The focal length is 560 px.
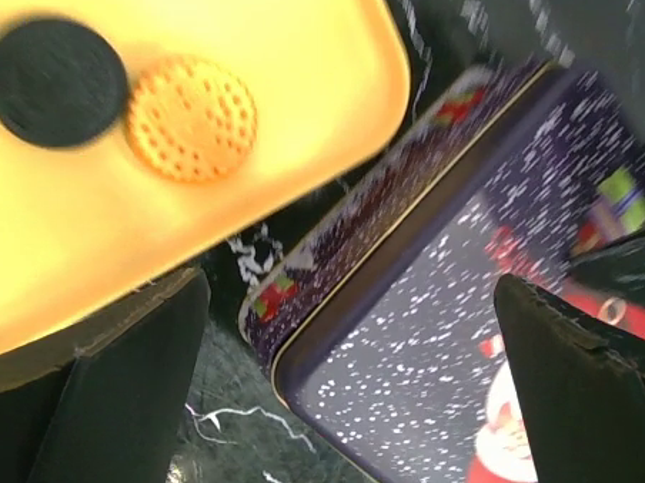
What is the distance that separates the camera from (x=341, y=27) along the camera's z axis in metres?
0.234

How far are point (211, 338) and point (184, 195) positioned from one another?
0.063 m

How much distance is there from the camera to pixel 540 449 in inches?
4.55

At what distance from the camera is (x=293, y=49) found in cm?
22.9

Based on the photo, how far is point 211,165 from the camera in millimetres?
217

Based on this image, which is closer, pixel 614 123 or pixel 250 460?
pixel 614 123

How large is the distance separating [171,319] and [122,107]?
11.1cm

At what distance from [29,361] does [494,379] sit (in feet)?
0.551

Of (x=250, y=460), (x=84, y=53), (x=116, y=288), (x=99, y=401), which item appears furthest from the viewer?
(x=250, y=460)

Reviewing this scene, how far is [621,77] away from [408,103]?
132 mm

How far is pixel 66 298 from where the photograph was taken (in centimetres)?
21.7

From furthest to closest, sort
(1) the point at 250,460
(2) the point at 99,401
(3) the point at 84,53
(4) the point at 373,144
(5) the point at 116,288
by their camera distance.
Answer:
(1) the point at 250,460 → (4) the point at 373,144 → (5) the point at 116,288 → (3) the point at 84,53 → (2) the point at 99,401

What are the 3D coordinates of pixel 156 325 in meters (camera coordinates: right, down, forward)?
(-0.033, 0.017, 0.116)

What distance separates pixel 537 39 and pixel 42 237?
242 millimetres

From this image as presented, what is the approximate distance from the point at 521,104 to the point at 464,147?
0.026 meters

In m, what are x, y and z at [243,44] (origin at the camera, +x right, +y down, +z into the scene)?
(-0.032, -0.079, 0.223)

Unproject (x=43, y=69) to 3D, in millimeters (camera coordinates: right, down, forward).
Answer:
(-96, -59, 193)

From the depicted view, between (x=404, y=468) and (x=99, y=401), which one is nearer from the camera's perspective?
(x=99, y=401)

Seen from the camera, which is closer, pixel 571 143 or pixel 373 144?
pixel 571 143

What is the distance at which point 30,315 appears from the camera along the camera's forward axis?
8.44 inches

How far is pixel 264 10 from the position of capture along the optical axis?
0.731ft

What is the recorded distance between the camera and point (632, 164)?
21.6 centimetres

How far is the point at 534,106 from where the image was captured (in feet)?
0.641
